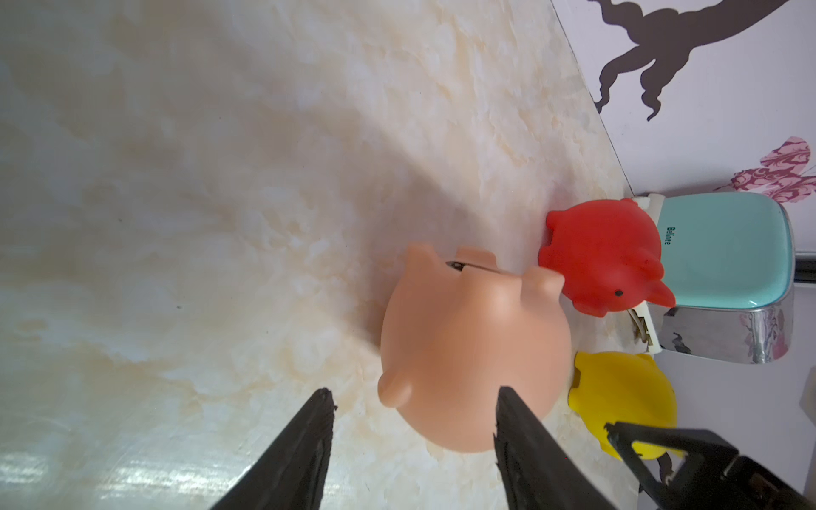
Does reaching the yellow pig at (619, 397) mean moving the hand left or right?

Right.

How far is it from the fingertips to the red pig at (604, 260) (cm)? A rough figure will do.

~26 cm.

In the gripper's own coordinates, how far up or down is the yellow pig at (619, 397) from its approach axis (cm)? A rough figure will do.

22 cm down.

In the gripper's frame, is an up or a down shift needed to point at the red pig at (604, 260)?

Down.

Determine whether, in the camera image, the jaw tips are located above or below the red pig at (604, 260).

Below.

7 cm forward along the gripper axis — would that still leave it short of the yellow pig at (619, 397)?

Yes.

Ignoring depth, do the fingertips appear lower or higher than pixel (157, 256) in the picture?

Lower.

